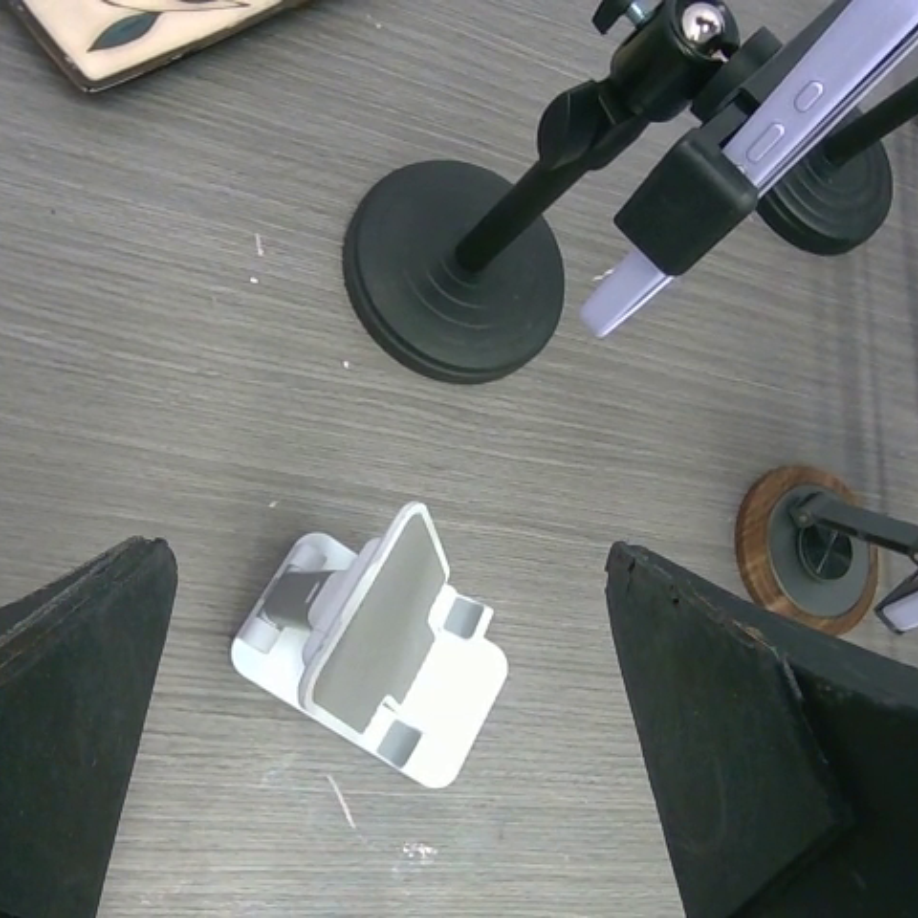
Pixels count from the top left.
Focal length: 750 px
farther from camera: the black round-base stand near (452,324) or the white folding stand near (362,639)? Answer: black round-base stand
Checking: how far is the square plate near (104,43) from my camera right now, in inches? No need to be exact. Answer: 12
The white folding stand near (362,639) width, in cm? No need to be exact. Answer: 6
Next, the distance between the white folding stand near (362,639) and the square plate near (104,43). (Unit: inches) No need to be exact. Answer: 11
